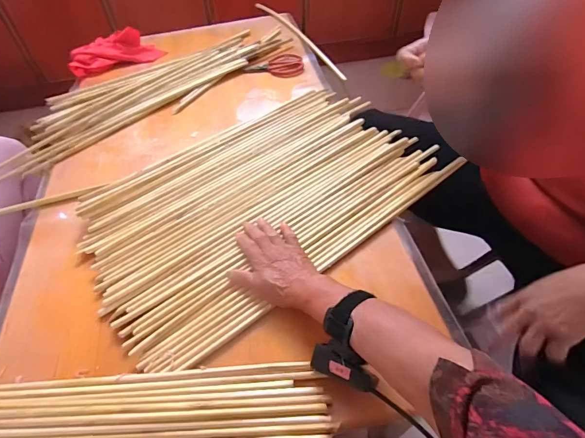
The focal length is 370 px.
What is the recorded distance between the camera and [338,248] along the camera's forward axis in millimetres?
533

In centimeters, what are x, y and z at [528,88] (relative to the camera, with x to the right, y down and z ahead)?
(36.0, -20.0, 59.7)

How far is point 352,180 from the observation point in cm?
61.5

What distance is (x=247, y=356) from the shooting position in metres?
0.438

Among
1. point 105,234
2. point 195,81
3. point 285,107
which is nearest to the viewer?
point 105,234

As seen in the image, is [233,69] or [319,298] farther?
[233,69]

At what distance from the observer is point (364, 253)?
533mm

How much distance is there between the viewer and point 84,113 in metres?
0.733

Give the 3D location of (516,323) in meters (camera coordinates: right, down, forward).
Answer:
(0.280, 0.132, 0.489)

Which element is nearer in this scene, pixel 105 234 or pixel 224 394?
pixel 224 394

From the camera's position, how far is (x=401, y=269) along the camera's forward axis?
0.520m

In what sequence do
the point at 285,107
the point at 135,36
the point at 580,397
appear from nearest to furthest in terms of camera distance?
1. the point at 580,397
2. the point at 285,107
3. the point at 135,36

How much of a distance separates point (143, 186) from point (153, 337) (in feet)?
0.876

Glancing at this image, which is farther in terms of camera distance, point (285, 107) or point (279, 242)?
point (285, 107)

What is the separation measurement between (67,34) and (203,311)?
1367 mm

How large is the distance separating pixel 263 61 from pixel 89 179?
0.481 meters

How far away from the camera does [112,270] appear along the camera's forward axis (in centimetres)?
51.4

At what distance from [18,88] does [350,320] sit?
1658mm

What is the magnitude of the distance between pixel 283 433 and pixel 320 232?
269mm

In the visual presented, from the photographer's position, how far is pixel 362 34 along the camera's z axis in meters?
1.536

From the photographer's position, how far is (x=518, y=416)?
241 mm

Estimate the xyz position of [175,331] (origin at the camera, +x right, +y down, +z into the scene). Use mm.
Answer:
(-151, 145, 456)

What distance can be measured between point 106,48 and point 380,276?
866mm
